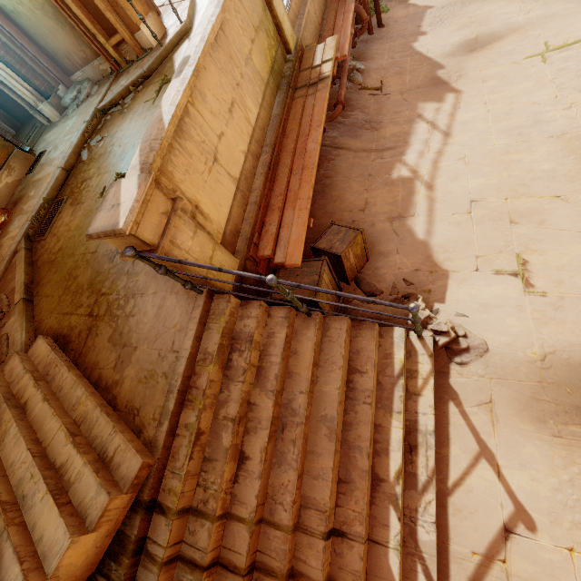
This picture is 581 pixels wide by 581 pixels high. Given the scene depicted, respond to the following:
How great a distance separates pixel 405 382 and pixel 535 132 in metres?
5.04

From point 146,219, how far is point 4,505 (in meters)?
2.83

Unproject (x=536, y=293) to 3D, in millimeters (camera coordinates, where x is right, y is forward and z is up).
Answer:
(3043, 3600, -39)

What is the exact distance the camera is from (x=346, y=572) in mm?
2625

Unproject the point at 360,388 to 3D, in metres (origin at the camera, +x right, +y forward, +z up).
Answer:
(0.77, 3.20, -1.08)

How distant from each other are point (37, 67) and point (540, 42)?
12.5 metres

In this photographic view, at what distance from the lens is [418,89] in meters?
6.86

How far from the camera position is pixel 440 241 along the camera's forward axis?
4352 mm

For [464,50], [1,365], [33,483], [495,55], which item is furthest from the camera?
[464,50]

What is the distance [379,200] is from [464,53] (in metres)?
5.29

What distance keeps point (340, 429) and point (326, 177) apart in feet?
15.1

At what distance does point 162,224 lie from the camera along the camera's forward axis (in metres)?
2.70

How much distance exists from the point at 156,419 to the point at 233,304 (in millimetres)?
1399

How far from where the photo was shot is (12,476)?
2.84 meters

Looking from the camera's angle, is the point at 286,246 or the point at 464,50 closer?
the point at 286,246

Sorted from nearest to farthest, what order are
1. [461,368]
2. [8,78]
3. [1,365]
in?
[461,368]
[1,365]
[8,78]

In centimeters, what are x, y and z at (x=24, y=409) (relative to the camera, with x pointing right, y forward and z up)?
(-314, 343, -141)

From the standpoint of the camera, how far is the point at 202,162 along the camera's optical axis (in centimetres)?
332

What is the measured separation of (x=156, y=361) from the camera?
3219 millimetres

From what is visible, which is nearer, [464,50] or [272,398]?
[272,398]

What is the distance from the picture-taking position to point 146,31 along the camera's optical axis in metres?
7.26

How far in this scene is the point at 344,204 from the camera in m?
5.36

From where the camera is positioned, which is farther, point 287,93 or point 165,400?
point 287,93
